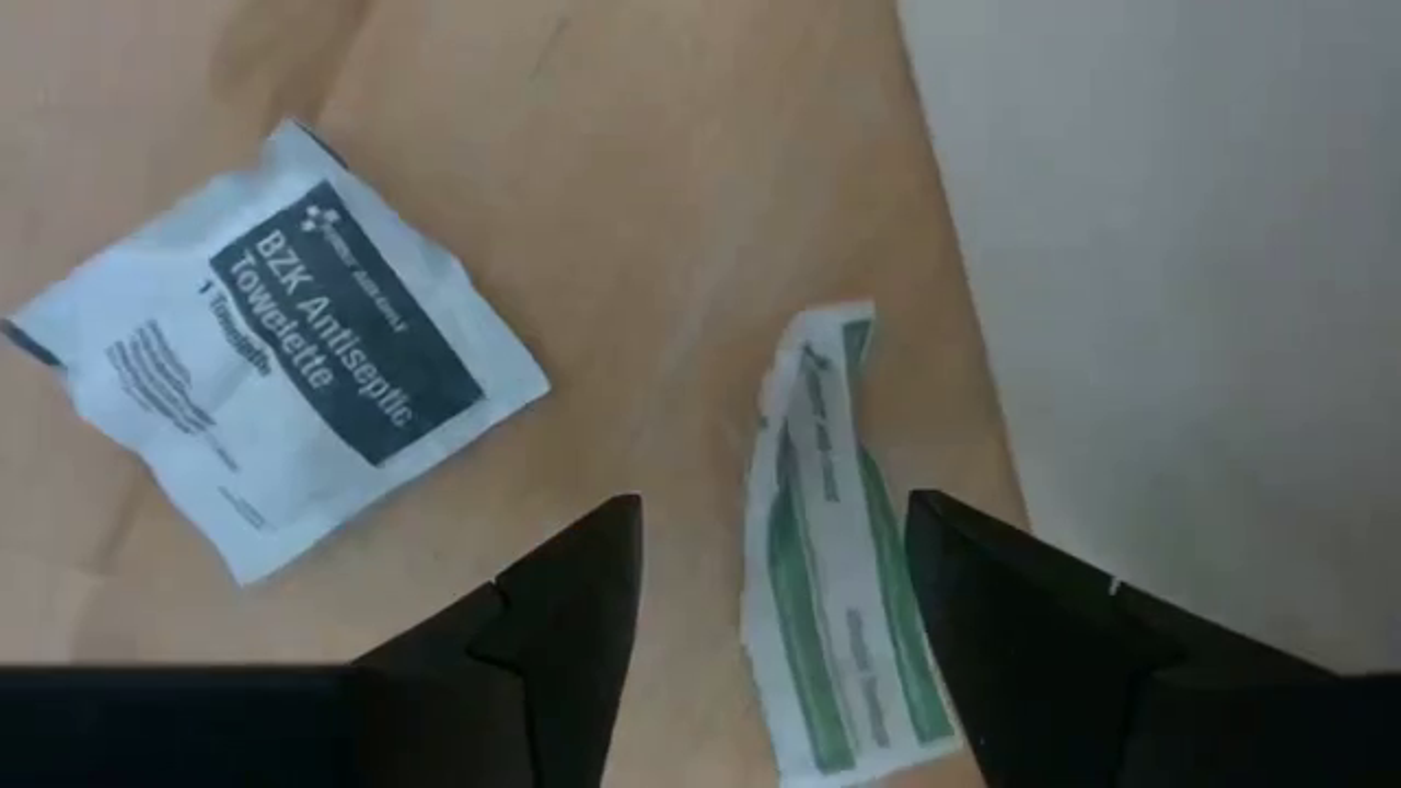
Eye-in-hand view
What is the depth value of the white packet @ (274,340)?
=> 3.8 in
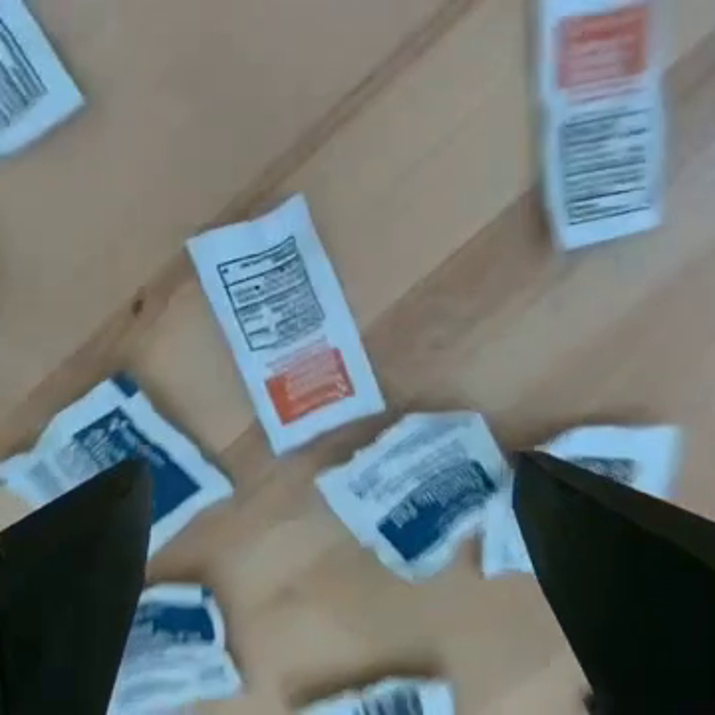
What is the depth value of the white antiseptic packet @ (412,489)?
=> 7.2 in
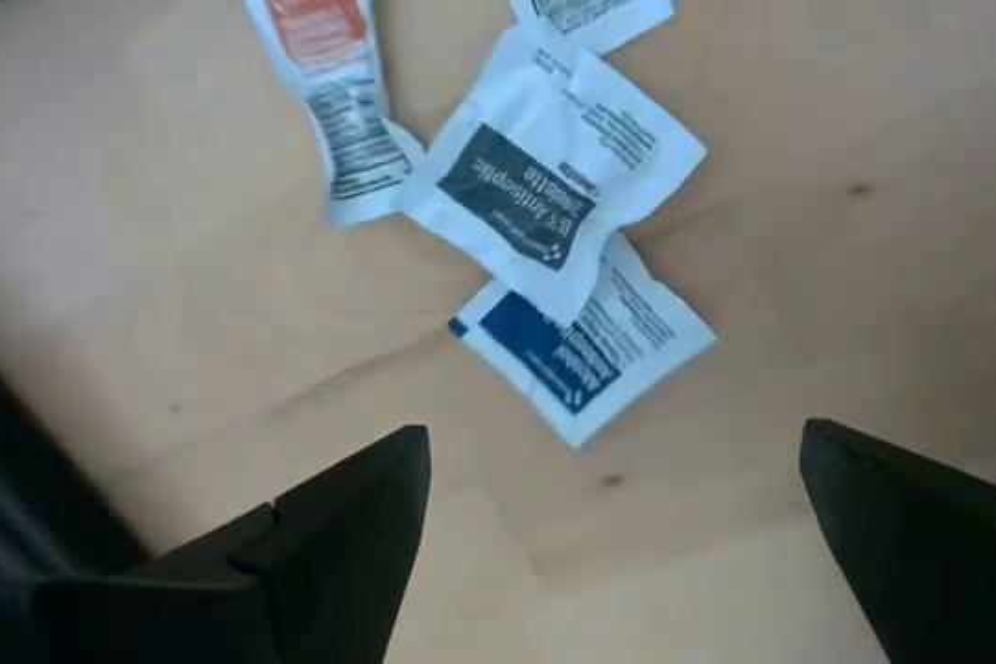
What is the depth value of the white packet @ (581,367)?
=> 6.2 in
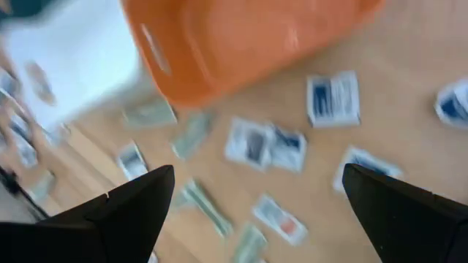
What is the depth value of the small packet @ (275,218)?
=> 11.2 in
